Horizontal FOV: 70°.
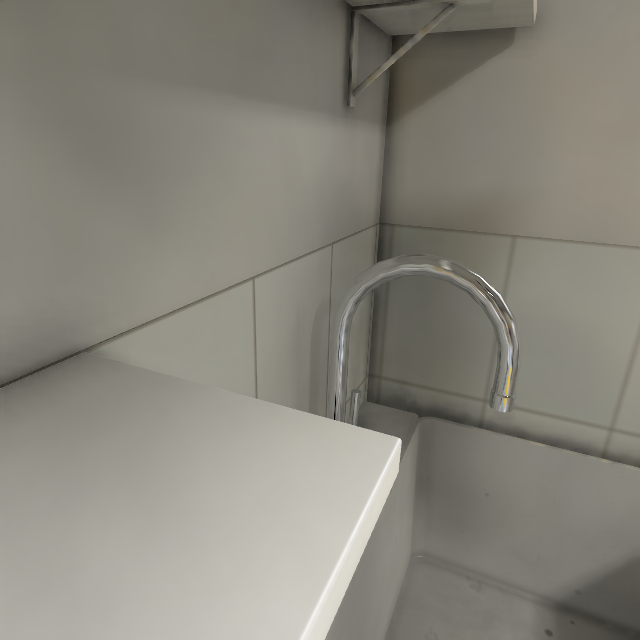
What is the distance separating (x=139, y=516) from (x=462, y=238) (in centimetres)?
69.6

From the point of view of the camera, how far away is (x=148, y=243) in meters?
0.32

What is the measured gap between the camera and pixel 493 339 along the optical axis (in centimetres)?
78.3

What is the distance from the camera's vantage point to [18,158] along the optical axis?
0.745 feet

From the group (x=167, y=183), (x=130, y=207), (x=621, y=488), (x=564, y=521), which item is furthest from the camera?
(x=564, y=521)

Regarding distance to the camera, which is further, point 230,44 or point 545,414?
point 545,414

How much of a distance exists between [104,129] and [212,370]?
0.21 m

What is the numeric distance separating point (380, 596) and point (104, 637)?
0.69 m

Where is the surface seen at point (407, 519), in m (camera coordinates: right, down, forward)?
(0.161, 0.366, 0.835)

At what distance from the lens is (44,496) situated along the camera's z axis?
164 millimetres

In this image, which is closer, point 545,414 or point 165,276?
point 165,276

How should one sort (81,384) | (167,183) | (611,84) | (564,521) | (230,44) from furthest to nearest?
1. (564,521)
2. (611,84)
3. (230,44)
4. (167,183)
5. (81,384)

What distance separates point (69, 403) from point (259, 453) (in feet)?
0.34

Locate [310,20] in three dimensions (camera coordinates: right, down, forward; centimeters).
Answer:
(-1.0, -30.7, 46.6)

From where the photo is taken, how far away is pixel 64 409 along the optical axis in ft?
0.71

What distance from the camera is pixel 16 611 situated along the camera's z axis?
12.4 cm

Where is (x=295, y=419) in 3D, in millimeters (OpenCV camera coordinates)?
(-12, 47, 215)

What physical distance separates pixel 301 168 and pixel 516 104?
1.235 feet

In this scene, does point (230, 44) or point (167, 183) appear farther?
point (230, 44)

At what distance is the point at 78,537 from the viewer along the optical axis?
148 millimetres

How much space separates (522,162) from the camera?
68.3 cm

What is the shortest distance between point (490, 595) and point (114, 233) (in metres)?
0.91

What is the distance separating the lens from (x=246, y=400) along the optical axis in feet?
0.76
